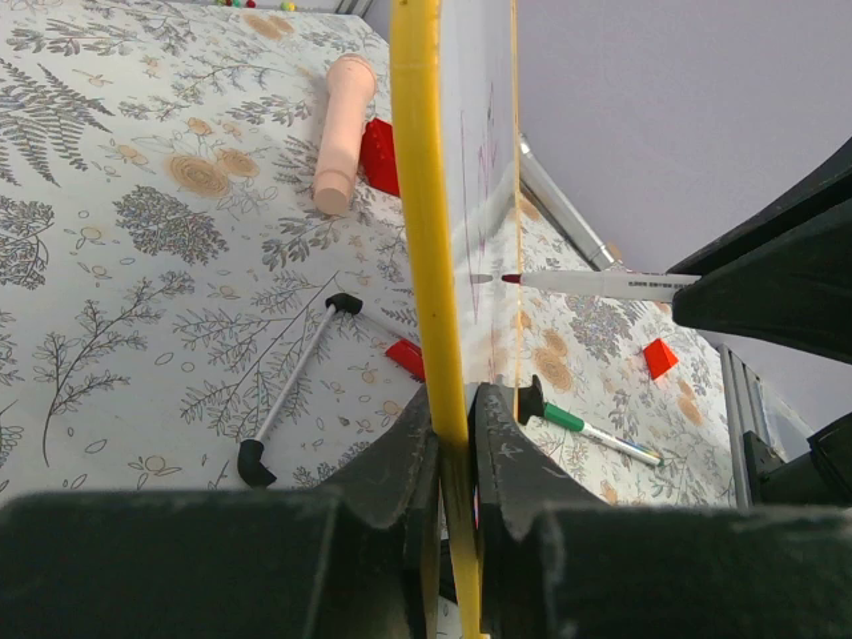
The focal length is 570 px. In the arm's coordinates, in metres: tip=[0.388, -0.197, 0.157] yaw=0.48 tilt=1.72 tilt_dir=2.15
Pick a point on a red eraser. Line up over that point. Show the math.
Red eraser: pixel (377, 145)
Going straight down, the gripper lands at: (244, 608)
Error right in the picture ≈ -0.009 m, after correcting for the viewing angle (in raw pixels, the point is right of the landing spot)
Error up in the picture ≈ 0.386 m
Picture right, in the arm's axes = (cos(yaw), sin(yaw)) = (cos(0.48), sin(0.48)) = (0.887, 0.462)
Picture up, in the arm's axes = (-sin(yaw), cos(yaw)) = (-0.462, 0.887)
Move = error right · picture right + error up · picture up = -0.009 · (0.887, 0.462) + 0.386 · (-0.462, 0.887) = (-0.186, 0.338) m
New position = tip + move = (0.388, -0.197) + (-0.186, 0.338) = (0.202, 0.141) m
Length of the move = √((-0.186)² + 0.338²) = 0.386 m
Lined up already (within 0.02 m)? 0.386 ≥ 0.02, so no
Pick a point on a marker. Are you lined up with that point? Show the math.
Marker: pixel (651, 286)
Going straight down, the gripper lands at: (244, 608)
Error right in the picture ≈ 0.061 m
Error up in the picture ≈ 0.061 m
Picture right, in the arm's axes = (cos(yaw), sin(yaw)) = (cos(0.48), sin(0.48)) = (0.887, 0.462)
Picture up, in the arm's axes = (-sin(yaw), cos(yaw)) = (-0.462, 0.887)
Move = error right · picture right + error up · picture up = 0.061 · (0.887, 0.462) + 0.061 · (-0.462, 0.887) = (0.026, 0.082) m
New position = tip + move = (0.388, -0.197) + (0.026, 0.082) = (0.414, -0.115) m
Length of the move = √(0.026² + 0.082²) = 0.086 m
Lined up (within 0.02 m)? 0.086 ≥ 0.02, so no
